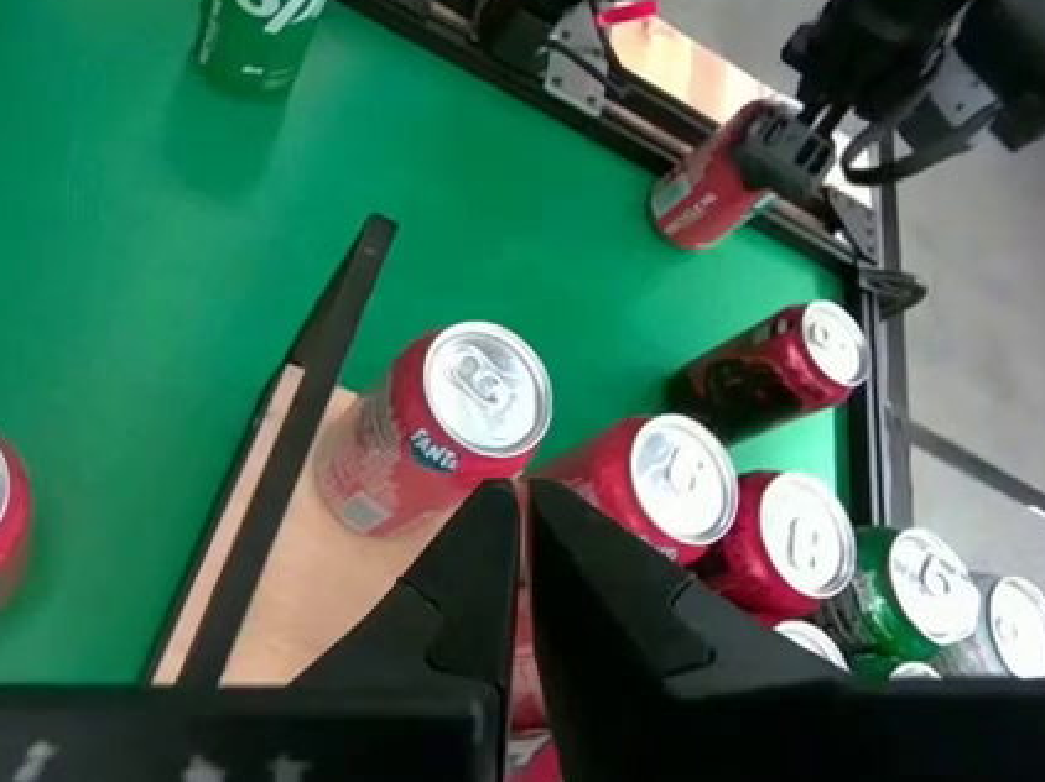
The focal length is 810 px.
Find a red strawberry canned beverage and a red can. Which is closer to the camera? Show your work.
Red strawberry canned beverage: pixel (778, 565), depth ≈ 33.2 cm
Red can: pixel (786, 372), depth ≈ 47.0 cm
Comparison: 33.2 < 47.0
Answer: red strawberry canned beverage
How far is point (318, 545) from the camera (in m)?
0.377
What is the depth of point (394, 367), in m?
0.308
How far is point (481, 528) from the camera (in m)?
0.088
